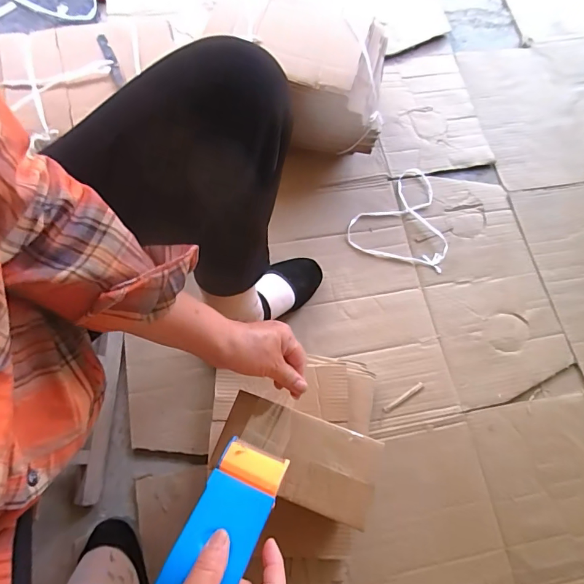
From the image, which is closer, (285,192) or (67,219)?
(67,219)

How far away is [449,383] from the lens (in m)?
0.671

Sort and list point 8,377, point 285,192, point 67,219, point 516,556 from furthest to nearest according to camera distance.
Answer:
point 285,192 → point 516,556 → point 67,219 → point 8,377

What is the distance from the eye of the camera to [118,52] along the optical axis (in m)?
0.660

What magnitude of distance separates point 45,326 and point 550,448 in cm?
71.6

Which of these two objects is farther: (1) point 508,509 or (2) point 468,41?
(2) point 468,41

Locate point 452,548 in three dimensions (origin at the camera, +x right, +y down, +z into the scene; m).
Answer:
(0.235, 0.374, 0.596)

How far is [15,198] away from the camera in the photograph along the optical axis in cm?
24.3

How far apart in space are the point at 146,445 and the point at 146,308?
1.204ft

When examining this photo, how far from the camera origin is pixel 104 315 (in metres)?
0.345

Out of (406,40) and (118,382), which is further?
(406,40)

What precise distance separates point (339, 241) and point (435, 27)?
54.9cm

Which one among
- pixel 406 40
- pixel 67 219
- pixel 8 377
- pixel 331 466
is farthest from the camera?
pixel 406 40

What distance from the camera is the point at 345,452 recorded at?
448mm

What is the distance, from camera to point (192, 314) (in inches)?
15.40

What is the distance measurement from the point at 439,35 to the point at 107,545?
3.616ft

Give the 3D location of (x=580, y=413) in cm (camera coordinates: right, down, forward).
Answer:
(46.5, 19.5, 65.8)

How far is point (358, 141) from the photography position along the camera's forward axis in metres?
0.719

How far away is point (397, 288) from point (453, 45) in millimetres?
584

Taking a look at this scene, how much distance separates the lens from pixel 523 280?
0.741 meters

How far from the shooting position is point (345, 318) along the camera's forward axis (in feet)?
2.351

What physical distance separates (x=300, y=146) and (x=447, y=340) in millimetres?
438

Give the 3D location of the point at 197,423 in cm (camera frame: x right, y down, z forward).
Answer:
(-14.9, 20.8, 64.4)
